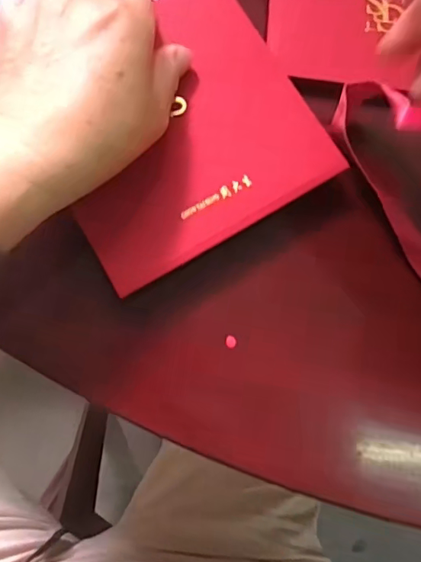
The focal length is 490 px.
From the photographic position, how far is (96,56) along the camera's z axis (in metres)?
0.192

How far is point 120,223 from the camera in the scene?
0.240 metres

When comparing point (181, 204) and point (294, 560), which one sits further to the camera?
point (294, 560)

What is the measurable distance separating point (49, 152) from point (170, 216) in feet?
0.252

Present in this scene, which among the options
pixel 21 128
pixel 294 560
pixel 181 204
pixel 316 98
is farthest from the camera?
pixel 294 560

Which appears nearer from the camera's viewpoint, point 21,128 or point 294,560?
point 21,128

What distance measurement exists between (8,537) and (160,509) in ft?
0.426

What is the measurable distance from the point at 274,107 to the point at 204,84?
0.041 metres

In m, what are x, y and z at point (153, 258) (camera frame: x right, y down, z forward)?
(-0.028, -0.012, 0.239)

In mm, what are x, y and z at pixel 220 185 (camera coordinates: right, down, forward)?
(5, -50, 250)

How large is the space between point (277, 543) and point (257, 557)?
21mm

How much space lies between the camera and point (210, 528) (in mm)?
460

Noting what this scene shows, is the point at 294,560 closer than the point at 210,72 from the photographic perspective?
No

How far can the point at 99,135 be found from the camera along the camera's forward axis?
0.634 feet

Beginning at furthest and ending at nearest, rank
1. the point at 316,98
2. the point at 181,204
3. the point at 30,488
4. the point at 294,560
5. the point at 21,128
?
the point at 30,488 → the point at 294,560 → the point at 316,98 → the point at 181,204 → the point at 21,128

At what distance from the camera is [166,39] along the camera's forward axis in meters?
0.261

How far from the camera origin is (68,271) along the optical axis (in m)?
0.260

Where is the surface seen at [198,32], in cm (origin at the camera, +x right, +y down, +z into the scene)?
(-0.7, -14.1, 26.5)

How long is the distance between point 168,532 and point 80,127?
391 millimetres

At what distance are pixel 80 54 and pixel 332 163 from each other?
5.52 inches

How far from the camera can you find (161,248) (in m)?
0.241

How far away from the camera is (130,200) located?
0.244 meters

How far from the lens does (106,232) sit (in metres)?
0.237
